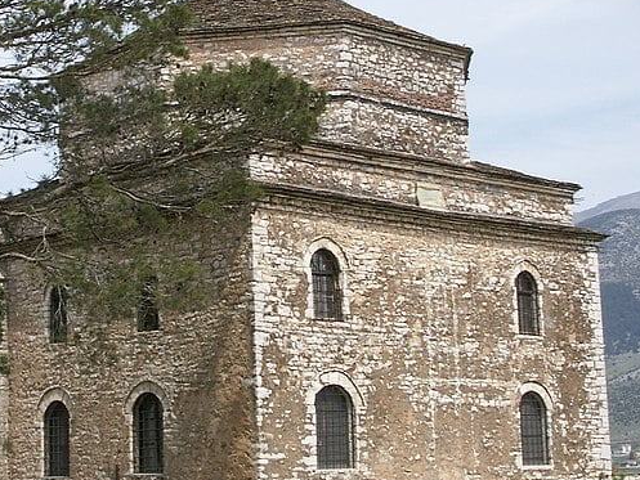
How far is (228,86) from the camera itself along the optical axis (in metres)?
17.1

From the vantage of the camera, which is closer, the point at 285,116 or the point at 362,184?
the point at 285,116

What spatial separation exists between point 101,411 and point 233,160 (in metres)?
5.00

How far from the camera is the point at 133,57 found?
16.9 meters

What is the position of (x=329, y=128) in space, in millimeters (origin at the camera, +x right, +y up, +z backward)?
(152, 1906, -22162)

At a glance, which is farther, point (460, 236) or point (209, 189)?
point (460, 236)

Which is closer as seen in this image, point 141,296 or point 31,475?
point 141,296

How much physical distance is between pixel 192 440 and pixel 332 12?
8.11m

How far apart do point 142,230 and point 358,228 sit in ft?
11.9

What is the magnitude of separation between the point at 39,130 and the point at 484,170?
884 cm

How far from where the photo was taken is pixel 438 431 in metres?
21.1

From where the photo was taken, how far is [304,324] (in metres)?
19.6

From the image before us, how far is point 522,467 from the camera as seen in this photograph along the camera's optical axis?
22.3m

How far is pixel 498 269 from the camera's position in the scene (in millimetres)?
22751

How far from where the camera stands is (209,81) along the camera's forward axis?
56.2 ft

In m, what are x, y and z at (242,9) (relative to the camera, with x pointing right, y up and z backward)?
(-1.39, 4.17, -23.38)

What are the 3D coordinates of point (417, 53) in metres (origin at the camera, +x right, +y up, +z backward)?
(1.77, 3.38, -23.63)

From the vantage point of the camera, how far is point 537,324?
23.4 metres

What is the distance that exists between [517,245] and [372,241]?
348 centimetres

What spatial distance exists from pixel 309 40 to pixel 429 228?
153 inches

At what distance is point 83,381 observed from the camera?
2128cm
